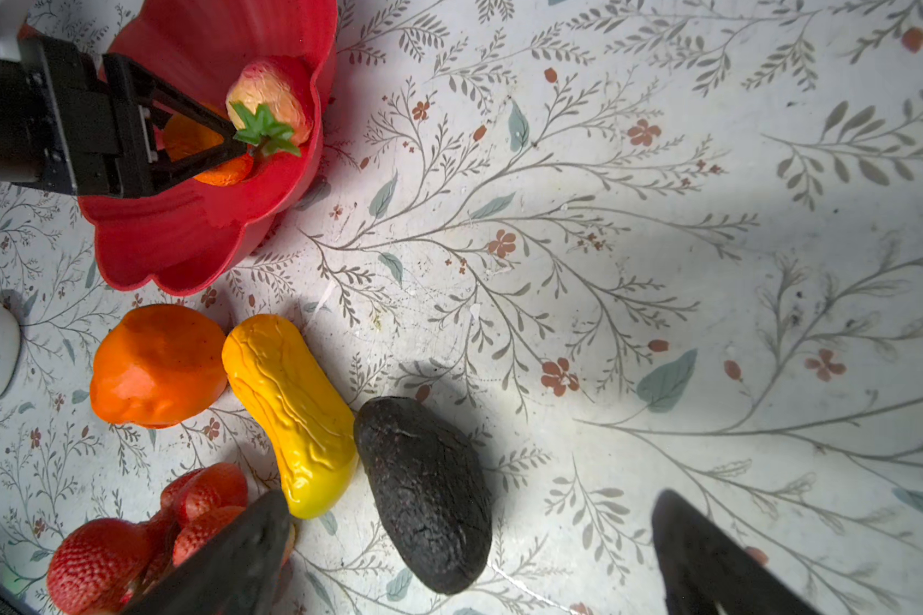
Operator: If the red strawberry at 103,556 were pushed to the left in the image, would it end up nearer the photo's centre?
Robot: no
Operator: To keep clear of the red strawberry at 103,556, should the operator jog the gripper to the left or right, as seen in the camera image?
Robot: right
